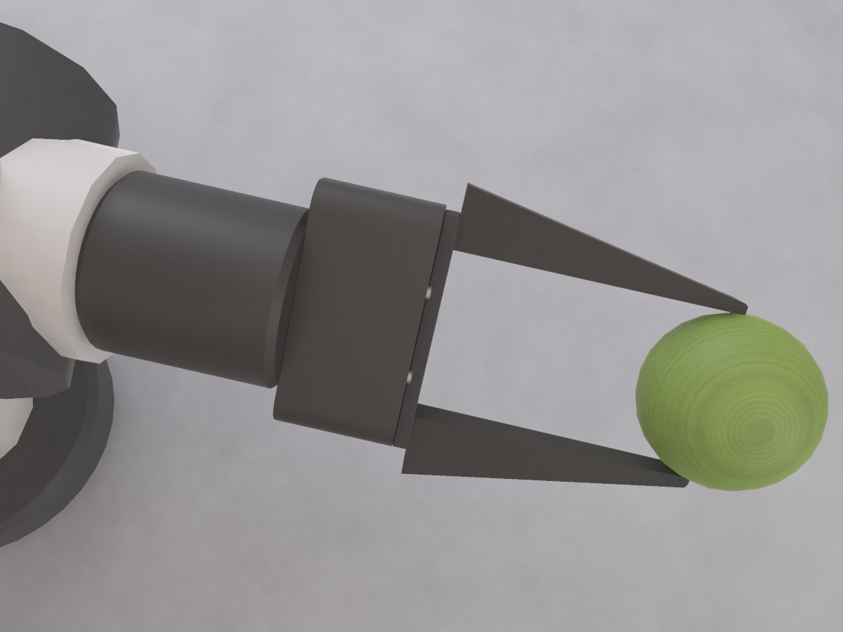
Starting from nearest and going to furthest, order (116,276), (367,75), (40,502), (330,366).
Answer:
1. (116,276)
2. (330,366)
3. (40,502)
4. (367,75)

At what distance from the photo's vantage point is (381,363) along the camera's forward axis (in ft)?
0.889

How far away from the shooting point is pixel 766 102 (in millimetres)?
514

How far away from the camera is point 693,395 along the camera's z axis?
253 millimetres

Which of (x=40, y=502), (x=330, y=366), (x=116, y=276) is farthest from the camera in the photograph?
(x=40, y=502)

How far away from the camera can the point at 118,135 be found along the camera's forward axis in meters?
0.324

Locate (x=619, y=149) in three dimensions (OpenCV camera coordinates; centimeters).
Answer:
(13.5, -11.3, 48.8)

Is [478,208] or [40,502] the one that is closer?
[478,208]

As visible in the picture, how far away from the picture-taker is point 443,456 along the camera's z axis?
0.939 ft

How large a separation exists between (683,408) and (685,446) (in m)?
0.015

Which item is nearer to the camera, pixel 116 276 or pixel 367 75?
pixel 116 276

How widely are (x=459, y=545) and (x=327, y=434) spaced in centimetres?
9.5

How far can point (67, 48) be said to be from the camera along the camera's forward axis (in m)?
0.468

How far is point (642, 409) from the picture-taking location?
0.275 m

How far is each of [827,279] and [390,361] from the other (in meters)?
0.347

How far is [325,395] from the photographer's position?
0.275 metres

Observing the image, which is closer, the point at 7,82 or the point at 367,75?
the point at 7,82

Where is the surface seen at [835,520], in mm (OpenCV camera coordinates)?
(243, 120, 420)

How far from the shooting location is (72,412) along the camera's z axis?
14.20 inches

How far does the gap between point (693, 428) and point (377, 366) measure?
0.116 meters

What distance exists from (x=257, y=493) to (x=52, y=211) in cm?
20.1

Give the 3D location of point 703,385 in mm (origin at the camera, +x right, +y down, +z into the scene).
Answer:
(99, 24, 252)

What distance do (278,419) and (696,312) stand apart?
11.45 inches
